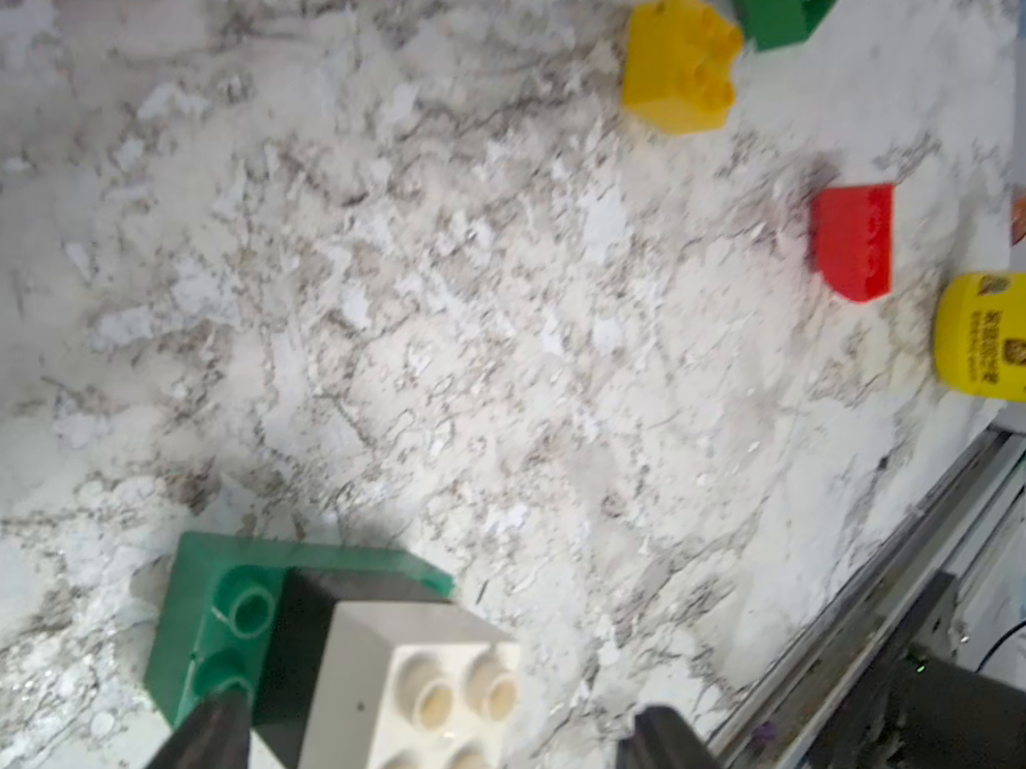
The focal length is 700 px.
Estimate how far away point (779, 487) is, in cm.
32.4
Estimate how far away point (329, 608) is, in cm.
13.1
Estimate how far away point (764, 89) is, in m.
0.285
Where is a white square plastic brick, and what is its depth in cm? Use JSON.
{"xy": [415, 680], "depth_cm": 11.9}
